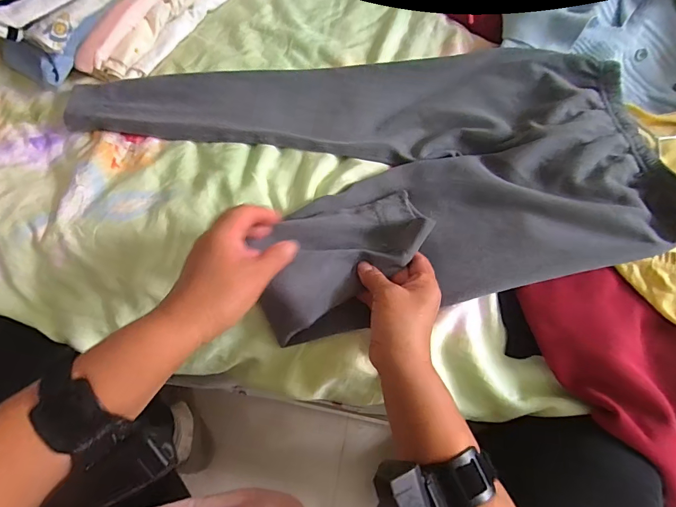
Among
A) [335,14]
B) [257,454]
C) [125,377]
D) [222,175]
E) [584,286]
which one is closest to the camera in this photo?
[125,377]

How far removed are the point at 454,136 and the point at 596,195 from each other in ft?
0.553

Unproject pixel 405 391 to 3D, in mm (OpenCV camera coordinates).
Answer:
(57, 117, 336)

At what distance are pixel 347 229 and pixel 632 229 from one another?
0.933ft

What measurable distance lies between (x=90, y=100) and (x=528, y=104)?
550 mm

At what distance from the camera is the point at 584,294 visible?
0.389m

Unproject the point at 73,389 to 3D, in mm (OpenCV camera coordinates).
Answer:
(-169, 86, 246)

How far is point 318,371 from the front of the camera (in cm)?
42.5

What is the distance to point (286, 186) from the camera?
469 millimetres

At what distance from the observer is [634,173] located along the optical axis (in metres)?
0.433

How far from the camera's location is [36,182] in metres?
0.468

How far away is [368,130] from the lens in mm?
502

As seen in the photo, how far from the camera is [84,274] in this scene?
426mm

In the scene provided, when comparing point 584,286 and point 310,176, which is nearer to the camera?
point 584,286

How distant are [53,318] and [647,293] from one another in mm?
623

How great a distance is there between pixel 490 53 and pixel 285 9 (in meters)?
0.312

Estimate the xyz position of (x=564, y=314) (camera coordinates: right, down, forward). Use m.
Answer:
(0.223, 0.060, 0.392)

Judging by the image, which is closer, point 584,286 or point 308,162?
point 584,286

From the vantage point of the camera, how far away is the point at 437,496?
30.2cm

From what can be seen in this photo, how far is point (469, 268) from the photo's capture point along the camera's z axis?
415 mm

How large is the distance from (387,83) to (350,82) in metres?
0.050

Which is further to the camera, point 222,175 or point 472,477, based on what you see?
point 222,175

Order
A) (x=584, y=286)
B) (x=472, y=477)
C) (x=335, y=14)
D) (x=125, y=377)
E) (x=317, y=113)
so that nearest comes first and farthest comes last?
(x=125, y=377) → (x=472, y=477) → (x=584, y=286) → (x=317, y=113) → (x=335, y=14)
